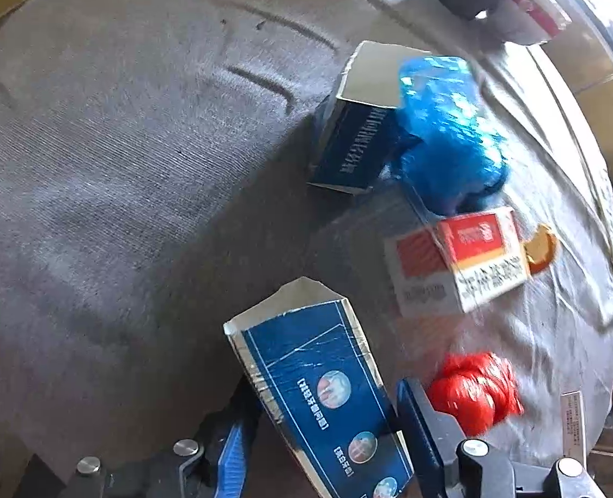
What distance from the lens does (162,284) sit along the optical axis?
0.143 metres

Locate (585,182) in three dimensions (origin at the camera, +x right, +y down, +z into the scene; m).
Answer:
(0.416, -0.122, 0.371)

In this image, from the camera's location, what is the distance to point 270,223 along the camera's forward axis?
17.0 centimetres

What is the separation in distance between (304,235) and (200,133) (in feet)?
0.260

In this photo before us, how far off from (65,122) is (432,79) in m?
0.187

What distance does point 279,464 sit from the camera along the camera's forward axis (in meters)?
0.141

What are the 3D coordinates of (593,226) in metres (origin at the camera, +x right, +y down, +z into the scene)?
(0.405, -0.051, 0.349)

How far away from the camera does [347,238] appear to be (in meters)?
0.185

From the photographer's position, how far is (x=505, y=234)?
162 millimetres

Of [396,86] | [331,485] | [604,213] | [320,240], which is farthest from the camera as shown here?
[604,213]

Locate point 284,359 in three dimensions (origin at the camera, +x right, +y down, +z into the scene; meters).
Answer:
(-0.007, 0.032, 0.095)

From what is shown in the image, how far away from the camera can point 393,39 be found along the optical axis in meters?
0.253

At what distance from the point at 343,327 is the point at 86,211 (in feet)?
0.428

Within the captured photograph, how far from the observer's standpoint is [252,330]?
0.095 metres

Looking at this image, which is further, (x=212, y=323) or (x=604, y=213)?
(x=604, y=213)

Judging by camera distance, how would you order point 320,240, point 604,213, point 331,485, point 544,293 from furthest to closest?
1. point 604,213
2. point 544,293
3. point 320,240
4. point 331,485

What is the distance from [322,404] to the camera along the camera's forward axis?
9.5cm

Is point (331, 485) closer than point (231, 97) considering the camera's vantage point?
Yes

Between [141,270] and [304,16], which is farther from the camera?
[304,16]

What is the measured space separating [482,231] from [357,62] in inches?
4.07

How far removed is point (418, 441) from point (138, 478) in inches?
3.13

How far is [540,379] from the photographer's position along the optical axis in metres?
0.231

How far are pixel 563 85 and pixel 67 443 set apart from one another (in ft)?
2.676
